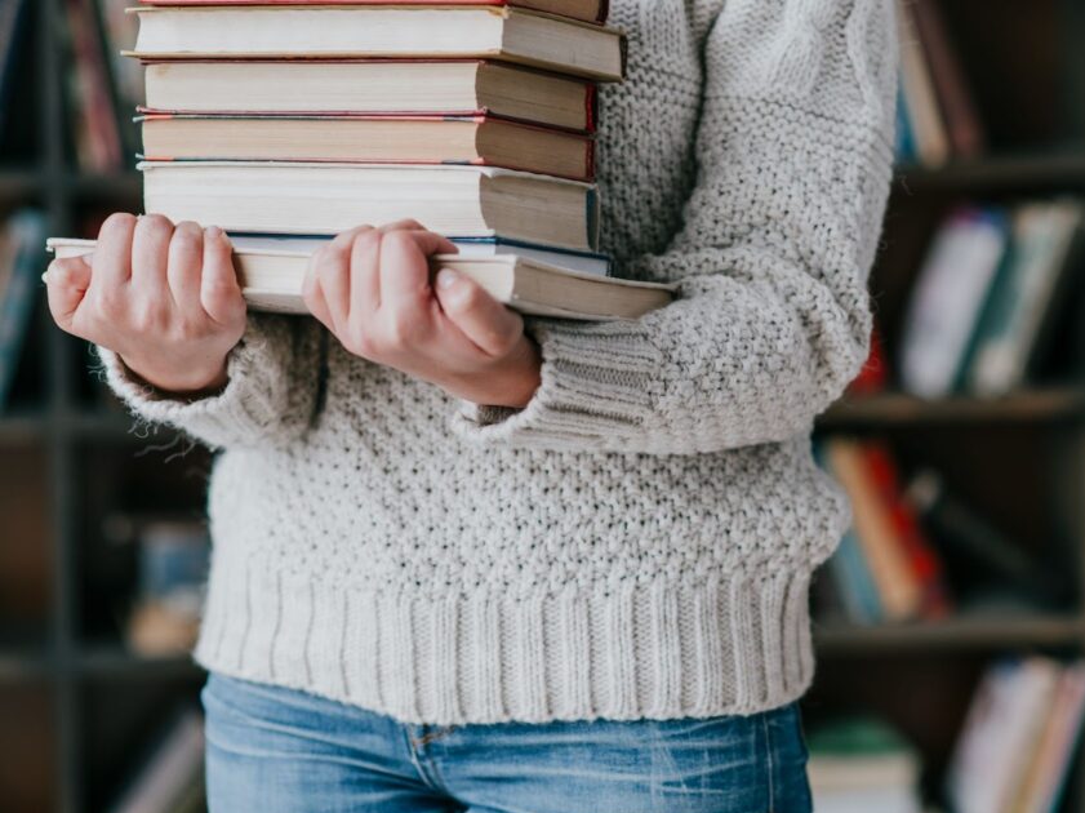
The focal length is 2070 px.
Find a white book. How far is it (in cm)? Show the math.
Position in the image: (950, 301)
Opposite edges: (917, 394), (981, 213)
Span in the image = sqrt((981 - 917)^2 + (394 - 213)^2) = 192 px
True span: about 20.7 cm
Depth = focal length * true span / span in the image = 2070 * 20.7 / 192 = 223.2 cm
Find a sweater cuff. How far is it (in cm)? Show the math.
Position in the image: (574, 391)
Opposite edges: (466, 439), (657, 351)
Span in the image = sqrt((657 - 466)^2 + (439 - 351)^2) = 210 px
True span: about 10.0 cm
Depth = focal length * true span / span in the image = 2070 * 10.0 / 210 = 98.6 cm
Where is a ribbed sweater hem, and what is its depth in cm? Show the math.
Position in the image: (515, 649)
Opposite edges: (199, 644), (812, 654)
Span in the image = sqrt((812 - 199)^2 + (654 - 644)^2) = 613 px
True span: about 32.3 cm
Depth = focal length * true span / span in the image = 2070 * 32.3 / 613 = 109.1 cm
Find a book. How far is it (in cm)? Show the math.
Position in the image: (492, 271)
Opposite edges: (48, 244), (671, 297)
Span in the image = sqrt((671 - 48)^2 + (297 - 244)^2) = 625 px
True span: about 29.9 cm
Depth = focal length * true span / span in the image = 2070 * 29.9 / 625 = 99.0 cm
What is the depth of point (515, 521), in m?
1.084
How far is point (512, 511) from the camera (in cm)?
108.4
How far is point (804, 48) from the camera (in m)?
1.107
